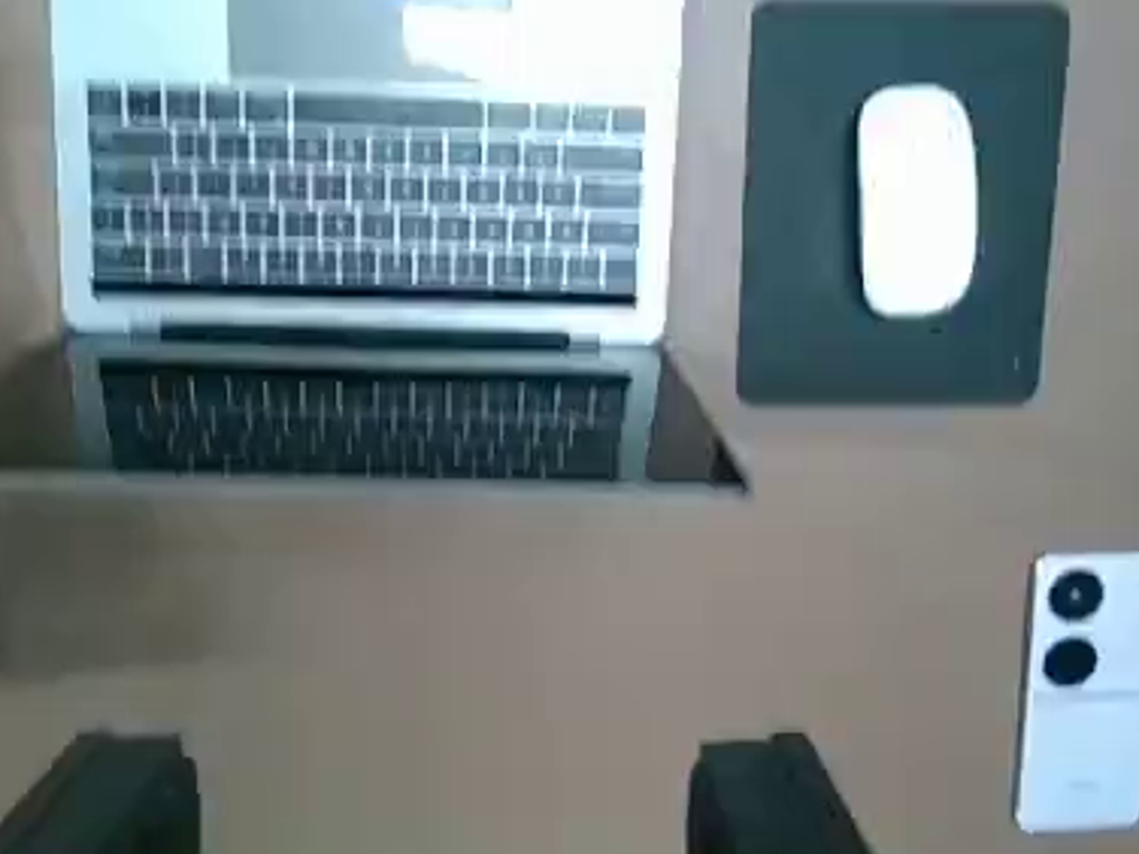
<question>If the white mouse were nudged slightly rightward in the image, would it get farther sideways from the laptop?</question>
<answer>Yes.</answer>
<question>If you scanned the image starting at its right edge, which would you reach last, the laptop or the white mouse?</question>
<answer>The laptop.</answer>
